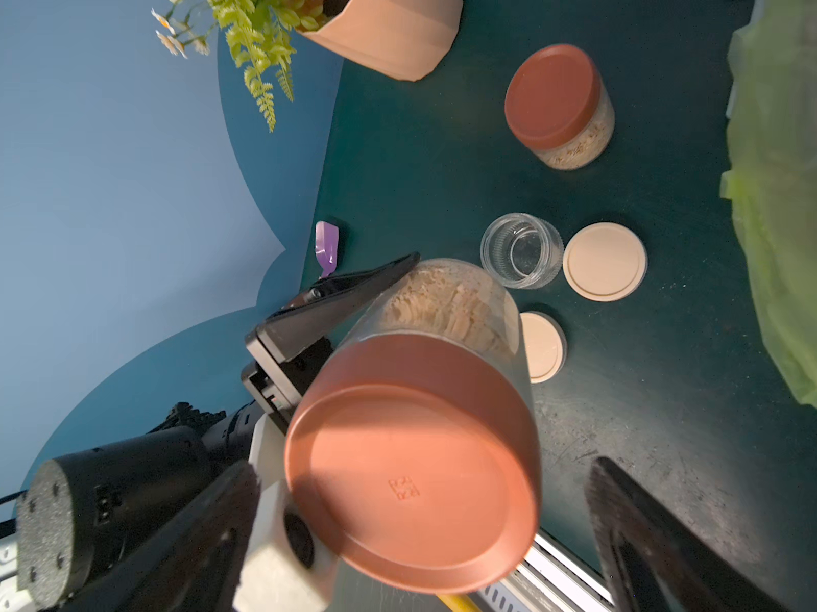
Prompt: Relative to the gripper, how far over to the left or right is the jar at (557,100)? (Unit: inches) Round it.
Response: 5 in right

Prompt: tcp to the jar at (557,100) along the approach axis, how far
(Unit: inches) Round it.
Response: 11 in

